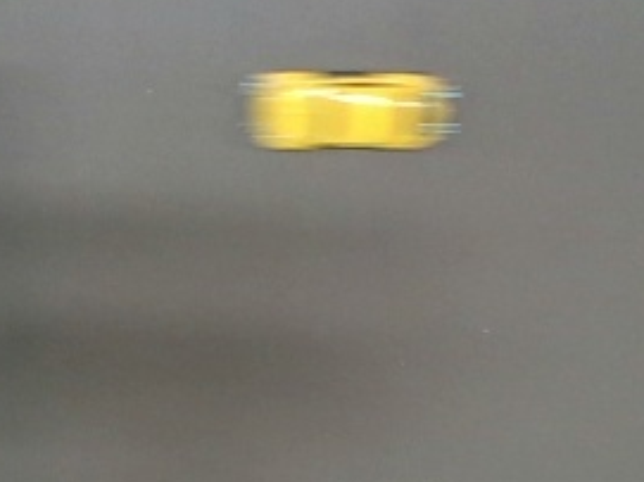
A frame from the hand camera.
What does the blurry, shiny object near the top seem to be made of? painted metal or plastic
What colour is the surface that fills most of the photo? grey
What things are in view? a toy car on a plain surface
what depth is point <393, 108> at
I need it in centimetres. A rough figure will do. 57cm.
